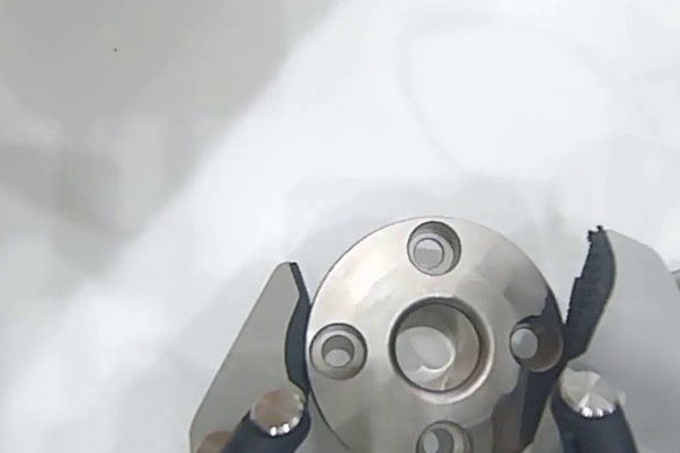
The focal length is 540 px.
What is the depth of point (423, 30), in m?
0.142
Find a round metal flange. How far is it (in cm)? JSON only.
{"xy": [433, 323], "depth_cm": 10.7}
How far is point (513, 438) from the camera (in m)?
0.099
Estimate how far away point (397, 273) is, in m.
0.105
